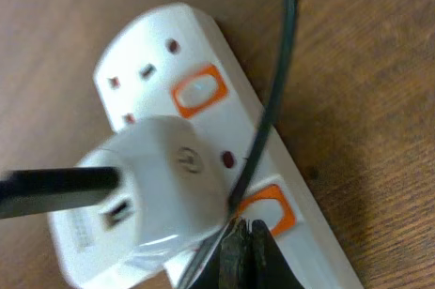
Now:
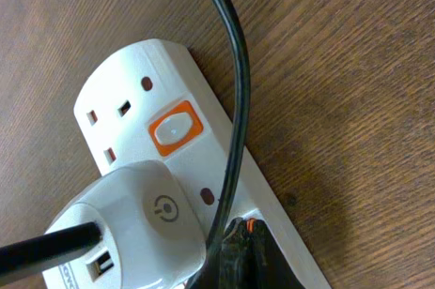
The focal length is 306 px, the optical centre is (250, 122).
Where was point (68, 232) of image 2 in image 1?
[89, 171]
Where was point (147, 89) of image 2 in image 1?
[173, 53]
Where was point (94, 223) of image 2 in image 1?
[116, 169]
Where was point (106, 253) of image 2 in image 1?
[123, 201]
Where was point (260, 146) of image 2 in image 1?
[285, 118]
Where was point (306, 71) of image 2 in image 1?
[337, 41]
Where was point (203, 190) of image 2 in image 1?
[225, 153]
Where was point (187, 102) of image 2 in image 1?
[213, 66]
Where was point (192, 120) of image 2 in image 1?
[217, 84]
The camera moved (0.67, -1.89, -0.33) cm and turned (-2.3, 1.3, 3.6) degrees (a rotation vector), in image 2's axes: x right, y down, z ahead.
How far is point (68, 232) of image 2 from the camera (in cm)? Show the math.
In image 1: (89, 171)
Lens distortion: small
With the camera's turn undone = (89, 171) rotated by (2.3, -1.3, -3.6) degrees = (84, 169)
Shift in y = 169 - 232 = -63 px
Pixels from centre = 169 - 122 = 47 px
Depth = (focal length * move down - pixels from centre * move ahead) / shift = (306 * (-1.89) - 47 * (-0.33)) / (-63) = (-578.34 - (-15.51)) / (-63) = -562.83 / (-63) = 8.9 cm
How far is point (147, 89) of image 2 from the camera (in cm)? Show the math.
In image 1: (173, 53)
Lens distortion: small
With the camera's turn undone = (173, 53) rotated by (2.3, -1.3, -3.6) degrees = (160, 45)
Shift in y = 45 - 89 = -44 px
Pixels from centre = 45 - 122 = -77 px
Depth = (focal length * move down - pixels from centre * move ahead) / shift = (306 * (-1.89) - (-77) * (-0.33)) / (-44) = (-578.34 - 25.41) / (-44) = -603.75 / (-44) = 13.7 cm
